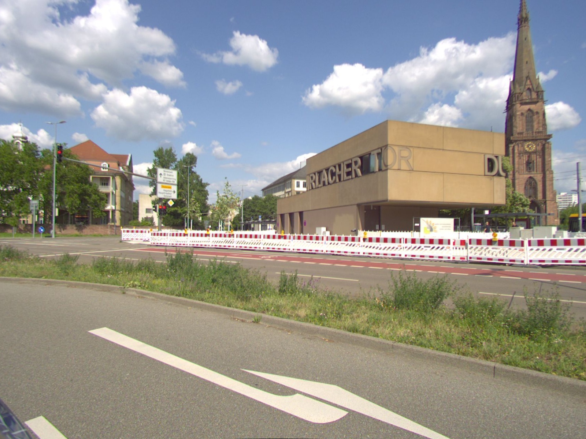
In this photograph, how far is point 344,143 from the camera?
2690 cm

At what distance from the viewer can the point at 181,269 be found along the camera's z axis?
9.35 m

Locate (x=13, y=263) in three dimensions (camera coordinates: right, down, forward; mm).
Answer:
(-9235, 1432, 11730)

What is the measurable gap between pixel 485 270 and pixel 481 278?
1.86 meters

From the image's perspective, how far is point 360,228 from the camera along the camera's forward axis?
24.9 meters

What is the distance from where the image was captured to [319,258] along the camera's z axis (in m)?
17.9

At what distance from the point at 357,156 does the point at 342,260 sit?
10755mm

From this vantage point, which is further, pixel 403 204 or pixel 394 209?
pixel 394 209

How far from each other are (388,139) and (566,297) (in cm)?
1517

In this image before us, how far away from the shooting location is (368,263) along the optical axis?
585 inches

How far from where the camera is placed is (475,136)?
2397cm

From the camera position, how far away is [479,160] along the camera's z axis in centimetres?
2409

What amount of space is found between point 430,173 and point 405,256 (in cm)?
648

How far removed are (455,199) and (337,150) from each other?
899 cm

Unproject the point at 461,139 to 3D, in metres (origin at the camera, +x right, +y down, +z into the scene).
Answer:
(10.69, -4.93, 23.63)

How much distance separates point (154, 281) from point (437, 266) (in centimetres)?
1053

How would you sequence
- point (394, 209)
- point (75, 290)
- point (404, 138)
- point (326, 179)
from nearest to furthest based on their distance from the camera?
point (75, 290), point (404, 138), point (394, 209), point (326, 179)

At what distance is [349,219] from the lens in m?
26.1

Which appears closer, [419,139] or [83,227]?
[419,139]

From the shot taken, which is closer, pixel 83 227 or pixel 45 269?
pixel 45 269

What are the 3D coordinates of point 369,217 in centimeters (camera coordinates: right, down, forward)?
(531, -17, 2549)

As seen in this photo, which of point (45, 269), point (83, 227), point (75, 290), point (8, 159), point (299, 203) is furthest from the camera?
point (83, 227)

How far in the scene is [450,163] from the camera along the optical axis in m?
23.2
